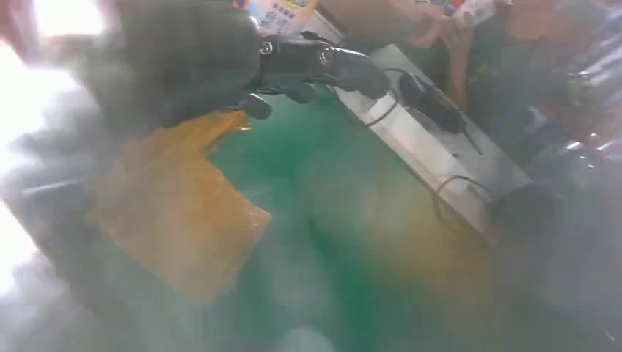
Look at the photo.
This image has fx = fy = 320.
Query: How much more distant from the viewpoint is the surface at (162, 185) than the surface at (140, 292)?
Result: roughly 5.5 cm
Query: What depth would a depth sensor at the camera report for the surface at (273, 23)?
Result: roughly 40.5 cm
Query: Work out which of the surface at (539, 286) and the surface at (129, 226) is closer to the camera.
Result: the surface at (129, 226)
